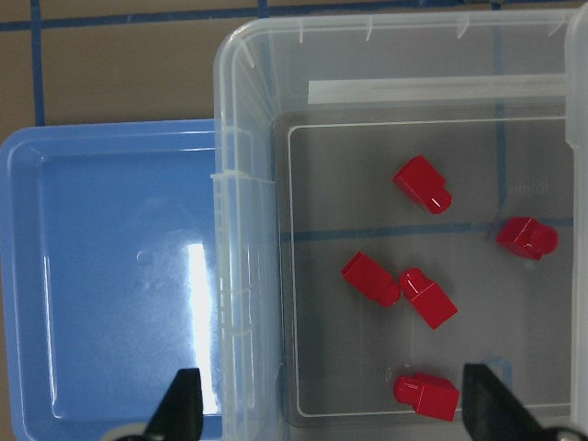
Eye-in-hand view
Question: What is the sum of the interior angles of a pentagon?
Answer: The interior angles of a pentagon sum to 540 degrees.

Question: Could you estimate how far the blue tray at (93,275) is from the camera in inches?
Answer: 17.0 inches

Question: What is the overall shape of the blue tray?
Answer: Rectangular with rounded corners

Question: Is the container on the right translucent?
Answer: Yes, it is translucent.

Question: Give an estimate of the distance between the blue tray at (93,275) and the surface at (26,328). In inches, please.
Answer: 3.3 inches

Question: The surface at (170,197) — depth in inches?
Answer: 16.8 inches

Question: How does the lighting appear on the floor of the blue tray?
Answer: A bright, elongated streak of reflected light is visible on its glossy surface.

